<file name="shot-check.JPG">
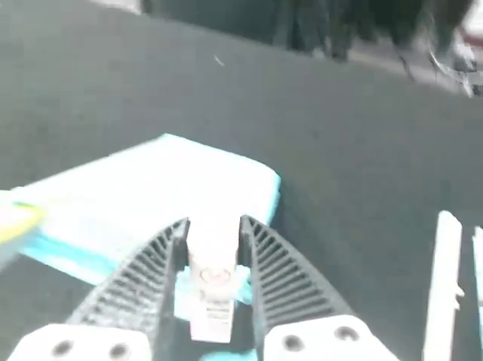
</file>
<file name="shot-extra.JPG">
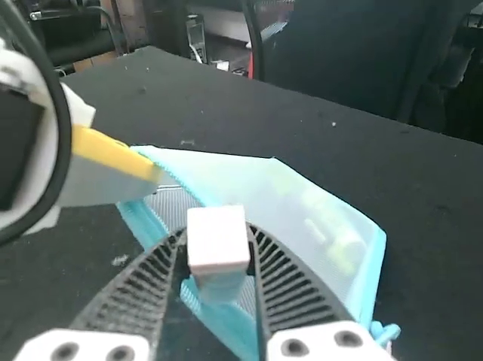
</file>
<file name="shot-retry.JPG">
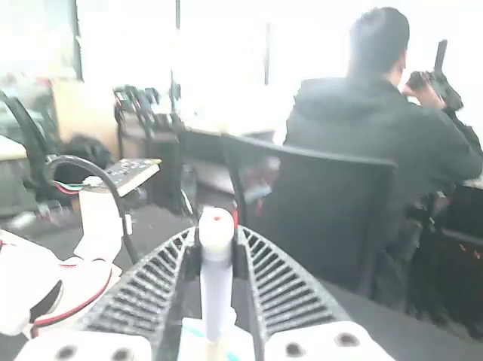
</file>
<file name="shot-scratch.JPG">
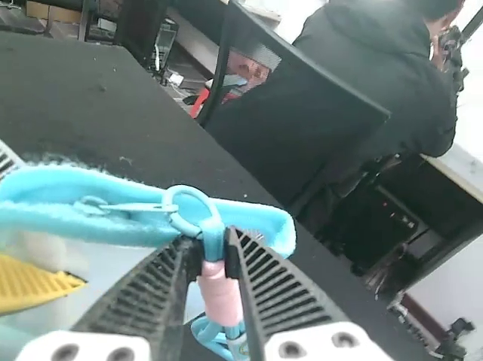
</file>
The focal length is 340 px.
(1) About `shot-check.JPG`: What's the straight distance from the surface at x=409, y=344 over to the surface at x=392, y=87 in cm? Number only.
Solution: 28
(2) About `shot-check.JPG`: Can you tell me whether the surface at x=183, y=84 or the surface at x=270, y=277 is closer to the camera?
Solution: surface at x=270, y=277
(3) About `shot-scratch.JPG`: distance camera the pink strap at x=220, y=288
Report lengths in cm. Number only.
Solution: 14
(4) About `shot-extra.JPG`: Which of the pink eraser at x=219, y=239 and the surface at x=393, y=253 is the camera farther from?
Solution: surface at x=393, y=253
